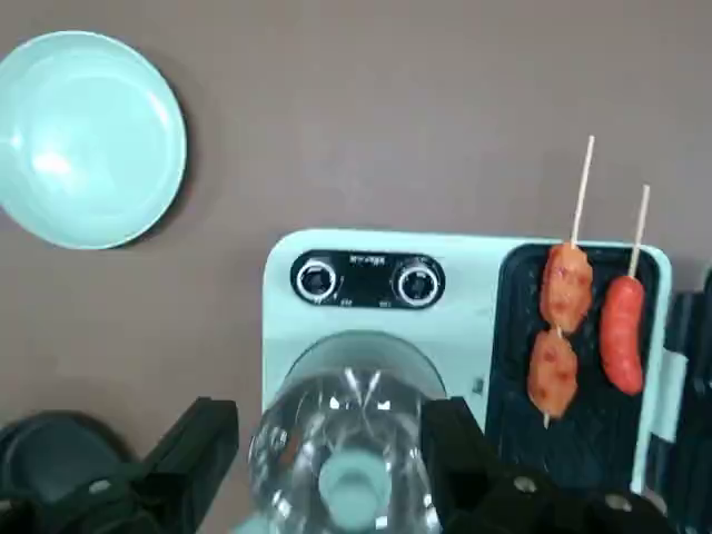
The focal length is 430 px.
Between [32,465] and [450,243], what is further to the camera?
[32,465]

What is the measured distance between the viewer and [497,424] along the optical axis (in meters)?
0.389

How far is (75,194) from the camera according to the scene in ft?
1.377

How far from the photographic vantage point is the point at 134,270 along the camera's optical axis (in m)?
0.435

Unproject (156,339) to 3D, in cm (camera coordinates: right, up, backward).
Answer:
(-21.0, -7.1, -44.3)

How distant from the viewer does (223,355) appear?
44.3cm

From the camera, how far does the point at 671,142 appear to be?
0.399 metres

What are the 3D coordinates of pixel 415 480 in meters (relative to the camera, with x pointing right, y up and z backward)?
(0.038, -0.140, -0.287)

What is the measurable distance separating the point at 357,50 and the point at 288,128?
96 mm

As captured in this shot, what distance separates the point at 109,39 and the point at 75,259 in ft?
0.700

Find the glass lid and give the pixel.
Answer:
(383, 428)

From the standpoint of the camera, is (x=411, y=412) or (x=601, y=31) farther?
(x=601, y=31)

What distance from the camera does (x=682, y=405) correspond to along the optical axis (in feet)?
1.169

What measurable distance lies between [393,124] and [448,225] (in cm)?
11.0

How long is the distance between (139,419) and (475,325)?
36.3 centimetres

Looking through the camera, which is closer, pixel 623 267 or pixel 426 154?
pixel 623 267

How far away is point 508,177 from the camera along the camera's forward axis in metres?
0.410

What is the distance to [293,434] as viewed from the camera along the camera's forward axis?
0.291 metres
